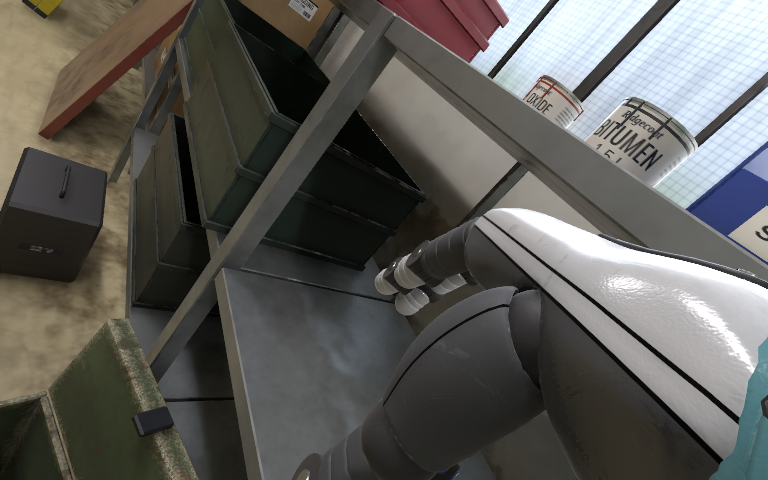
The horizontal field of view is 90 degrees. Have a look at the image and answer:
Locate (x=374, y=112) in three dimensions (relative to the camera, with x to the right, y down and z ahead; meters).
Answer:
(-0.038, -0.505, 1.522)

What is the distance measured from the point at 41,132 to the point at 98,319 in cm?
97.3

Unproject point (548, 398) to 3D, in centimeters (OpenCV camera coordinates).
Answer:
(3.0, 2.9, 7.1)

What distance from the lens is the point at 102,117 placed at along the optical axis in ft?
6.631

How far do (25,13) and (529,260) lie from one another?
3.378 meters

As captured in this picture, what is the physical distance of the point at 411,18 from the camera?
0.621 meters

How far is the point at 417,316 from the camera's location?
112.1 cm

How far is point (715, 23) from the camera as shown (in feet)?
3.011

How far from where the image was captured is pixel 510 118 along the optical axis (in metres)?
0.339

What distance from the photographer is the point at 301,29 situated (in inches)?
72.28

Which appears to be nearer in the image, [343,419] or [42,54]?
[343,419]

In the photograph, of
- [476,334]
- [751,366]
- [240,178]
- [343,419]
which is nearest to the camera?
[751,366]

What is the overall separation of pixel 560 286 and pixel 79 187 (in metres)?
1.504

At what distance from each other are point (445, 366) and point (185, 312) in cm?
74.3

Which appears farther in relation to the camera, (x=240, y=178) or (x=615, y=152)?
(x=240, y=178)

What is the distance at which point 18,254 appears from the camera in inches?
43.51

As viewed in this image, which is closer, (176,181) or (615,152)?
(615,152)

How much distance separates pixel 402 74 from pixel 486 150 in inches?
22.14

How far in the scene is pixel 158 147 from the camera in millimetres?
1232

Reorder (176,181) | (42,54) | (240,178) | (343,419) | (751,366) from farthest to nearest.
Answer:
1. (42,54)
2. (176,181)
3. (240,178)
4. (343,419)
5. (751,366)

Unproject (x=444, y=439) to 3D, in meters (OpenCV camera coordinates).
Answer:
(0.013, 0.044, 0.085)

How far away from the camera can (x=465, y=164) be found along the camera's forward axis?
3.757ft

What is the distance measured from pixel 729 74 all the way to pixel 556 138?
0.911m
